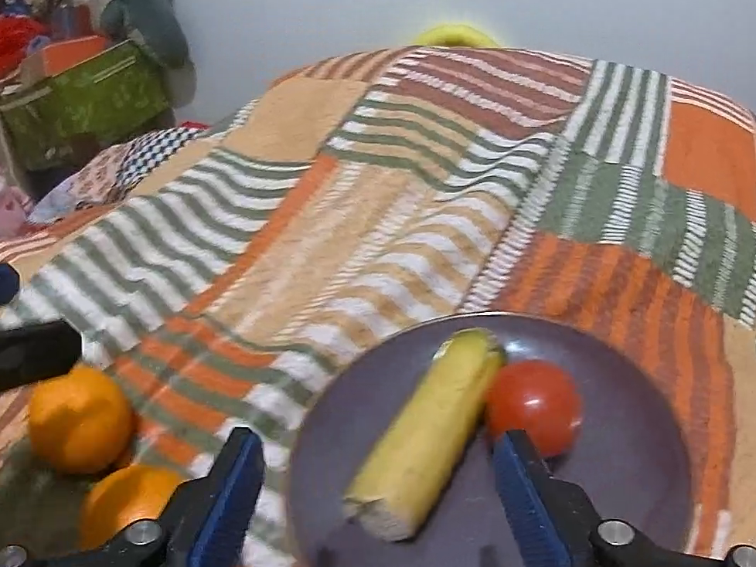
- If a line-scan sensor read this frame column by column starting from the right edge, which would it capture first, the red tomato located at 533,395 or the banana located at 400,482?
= the red tomato
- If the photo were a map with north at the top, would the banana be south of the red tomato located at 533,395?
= yes
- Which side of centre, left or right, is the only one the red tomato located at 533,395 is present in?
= right
